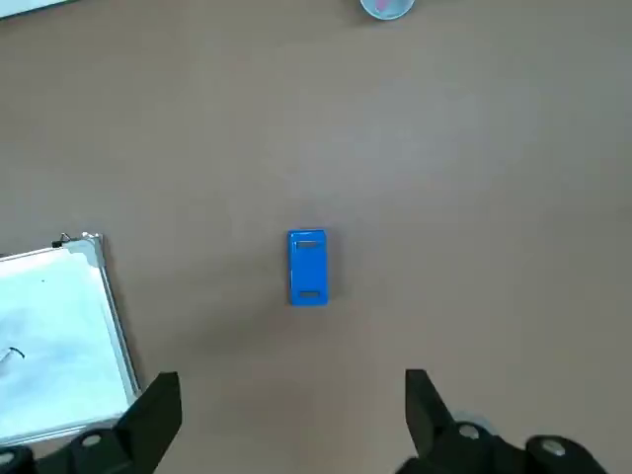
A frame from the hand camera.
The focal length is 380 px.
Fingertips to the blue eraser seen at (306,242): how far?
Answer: Around 0.386 metres
